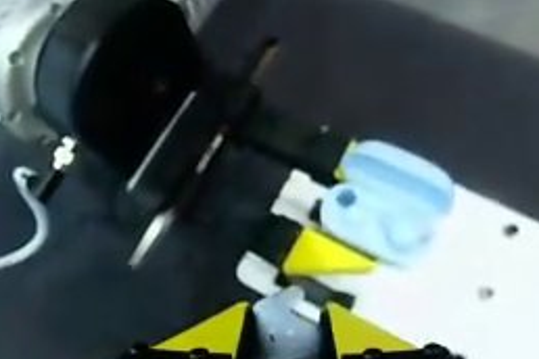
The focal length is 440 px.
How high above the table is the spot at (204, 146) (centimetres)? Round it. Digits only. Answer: 19
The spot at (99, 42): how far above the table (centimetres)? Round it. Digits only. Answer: 26
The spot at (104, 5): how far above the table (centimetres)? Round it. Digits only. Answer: 26
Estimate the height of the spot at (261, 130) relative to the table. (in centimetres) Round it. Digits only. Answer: 18
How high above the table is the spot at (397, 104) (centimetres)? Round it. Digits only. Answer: 0
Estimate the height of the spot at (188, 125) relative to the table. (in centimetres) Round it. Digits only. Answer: 19
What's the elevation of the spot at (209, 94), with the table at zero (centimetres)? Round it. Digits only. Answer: 19
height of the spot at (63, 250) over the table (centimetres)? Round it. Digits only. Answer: 0
